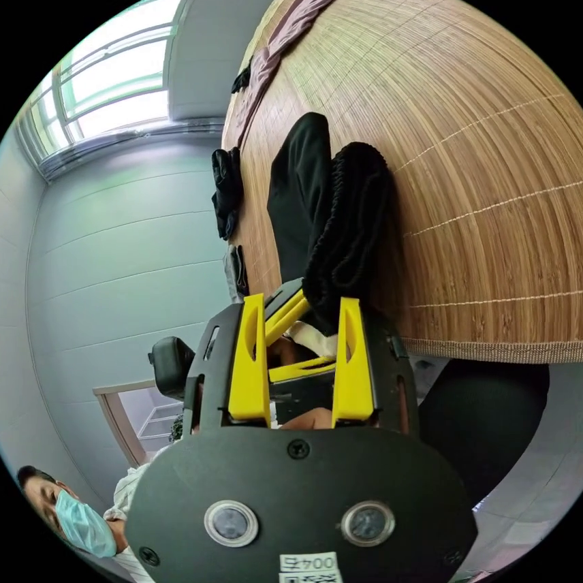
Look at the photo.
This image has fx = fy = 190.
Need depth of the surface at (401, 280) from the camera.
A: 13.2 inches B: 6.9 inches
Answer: B
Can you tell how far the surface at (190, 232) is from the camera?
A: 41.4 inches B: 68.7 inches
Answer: B
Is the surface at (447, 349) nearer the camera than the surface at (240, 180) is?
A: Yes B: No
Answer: A
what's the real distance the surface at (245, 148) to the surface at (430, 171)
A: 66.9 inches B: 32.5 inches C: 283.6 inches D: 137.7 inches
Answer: B
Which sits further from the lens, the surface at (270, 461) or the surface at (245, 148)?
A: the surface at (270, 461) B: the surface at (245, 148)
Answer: B
